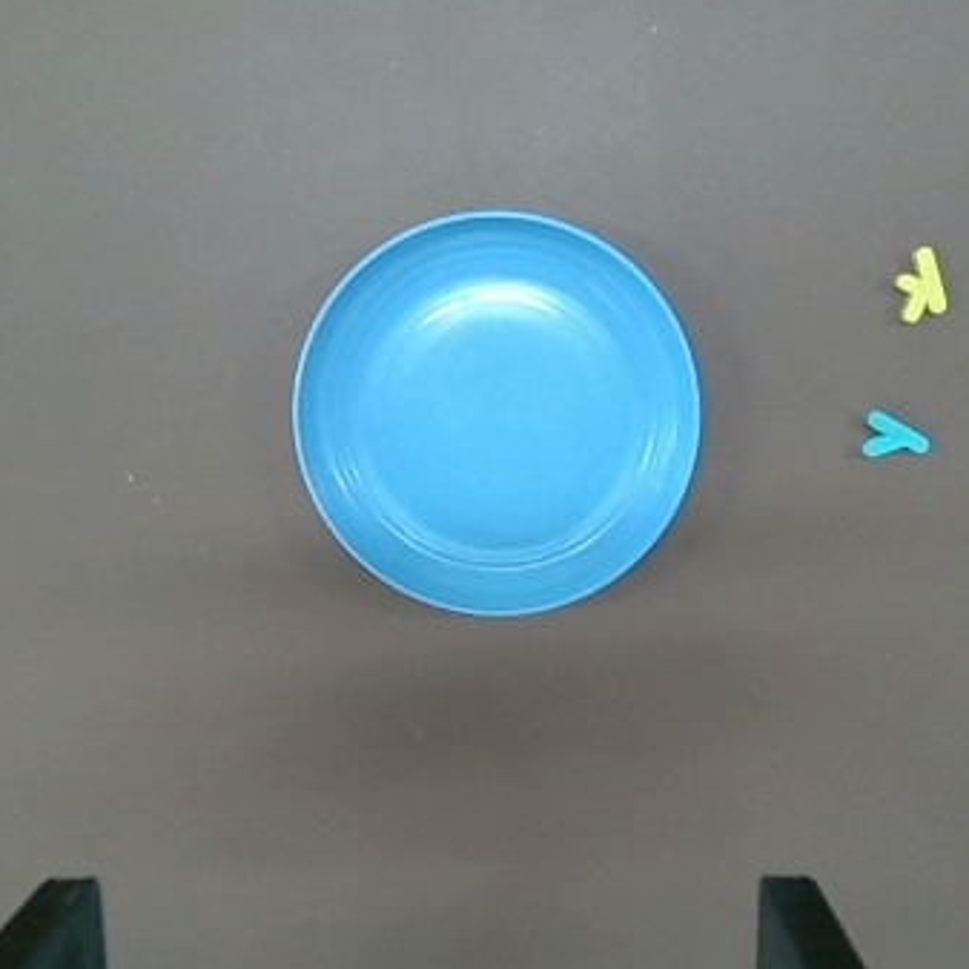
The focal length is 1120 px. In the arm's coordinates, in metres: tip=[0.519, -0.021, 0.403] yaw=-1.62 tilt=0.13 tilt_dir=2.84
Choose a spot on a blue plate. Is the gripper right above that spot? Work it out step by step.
Blue plate: pixel (497, 414)
Going straight down, the gripper lands at: (509, 438)
Gap right in the picture ≈ -0.006 m
Gap up in the picture ≈ 0.012 m
Picture right, in the arm's axes = (cos(yaw), sin(yaw)) = (cos(-1.62), sin(-1.62)) = (-0.049, -0.999)
Picture up, in the arm's axes = (-sin(yaw), cos(yaw)) = (0.999, -0.049)
Move = gap right · picture right + gap up · picture up = -0.006 · (-0.049, -0.999) + 0.012 · (0.999, -0.049) = (0.012, 0.005) m
New position = tip + move = (0.519, -0.021) + (0.012, 0.005) = (0.531, -0.016) m
Distance to move = √(0.012² + 0.005²) = 0.013 m
Lined up (within 0.02 m)? 0.013 < 0.02, so yes
